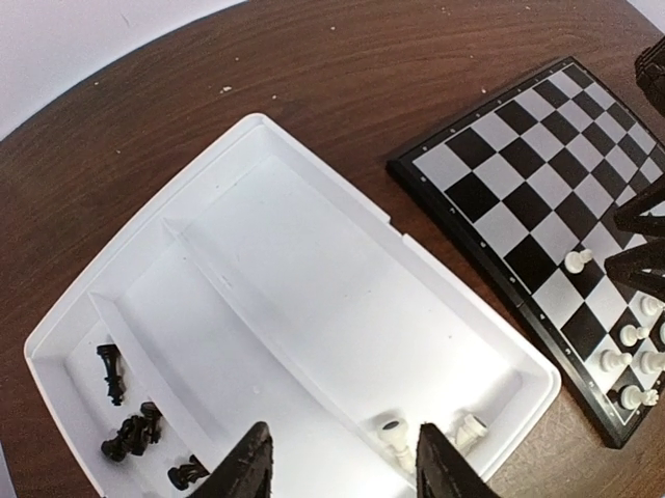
### Tell me the sideways offset of the white tray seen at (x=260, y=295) relative to the end effector.
2.3 inches to the left

### Identify whether the end effector should move up or down in the wrist image to point at the board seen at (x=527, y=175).
up

### Report fingertip-to-white pawn seen at (x=576, y=259) range.
8.6 inches

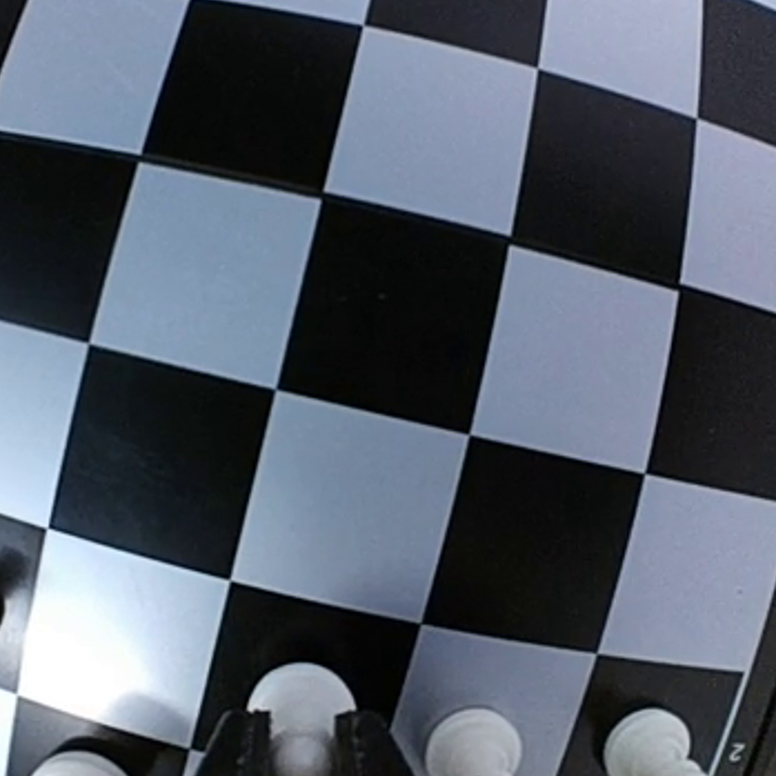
### Tell me the sideways offset of the white pawn seen at (x=648, y=748) relative to the end effector.
2.3 inches to the right

### Identify whether the end effector should move up or down in the wrist image to point at the board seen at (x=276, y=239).
up

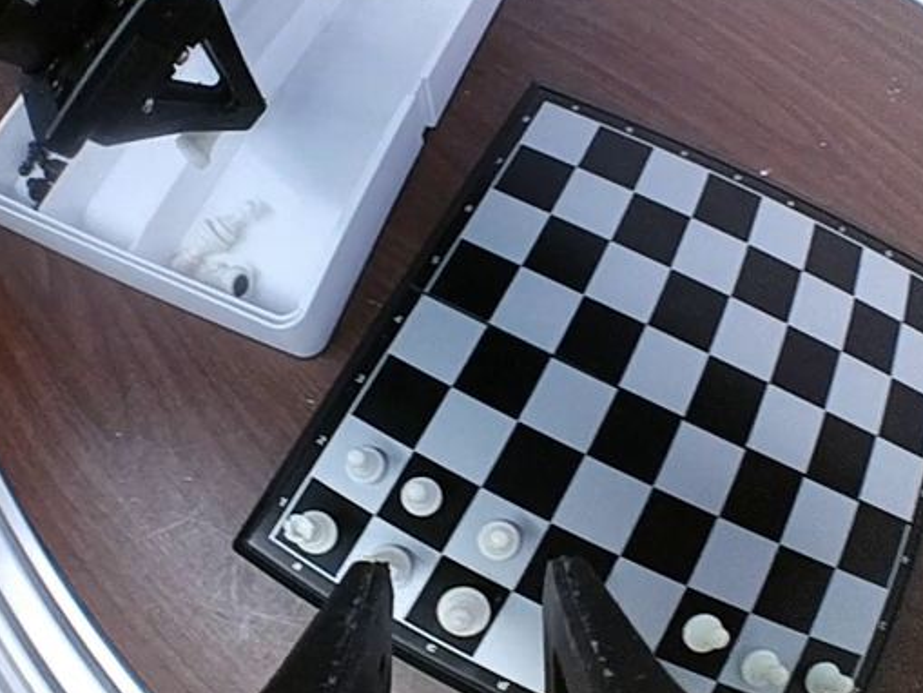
### Tell me the sideways offset of the white compartment tray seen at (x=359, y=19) relative to the end effector.
2.7 inches to the left

### Identify whether the end effector should move up or down in the wrist image to point at the white compartment tray.
up

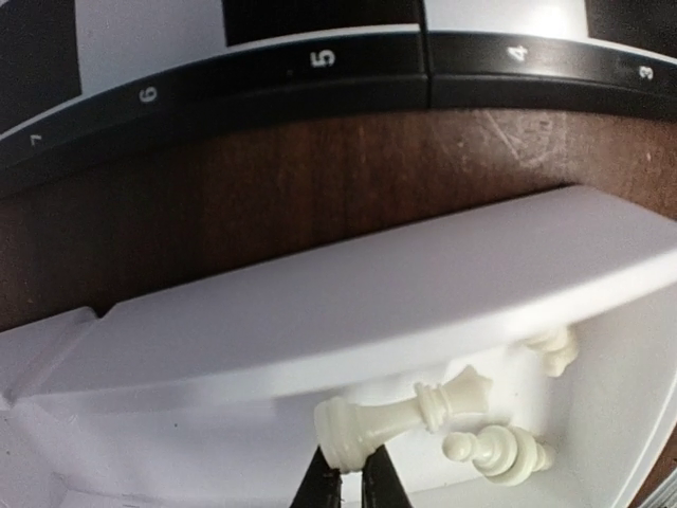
### Tell me the sideways offset of the white pawn seen at (x=506, y=454) relative to the end effector.
1.8 inches to the right

